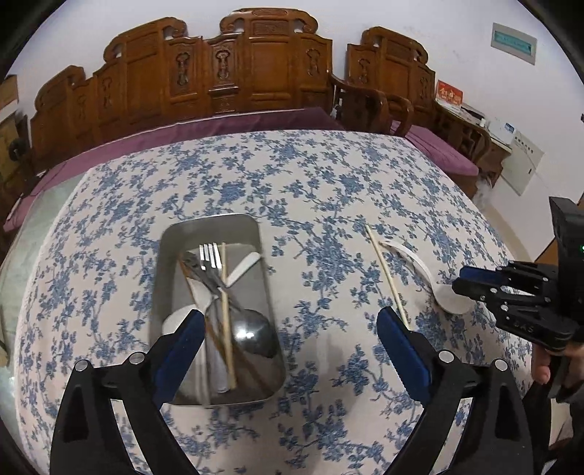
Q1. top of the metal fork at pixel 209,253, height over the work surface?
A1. 0.7 inches

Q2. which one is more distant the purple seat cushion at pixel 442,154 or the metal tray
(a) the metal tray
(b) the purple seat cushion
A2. (b) the purple seat cushion

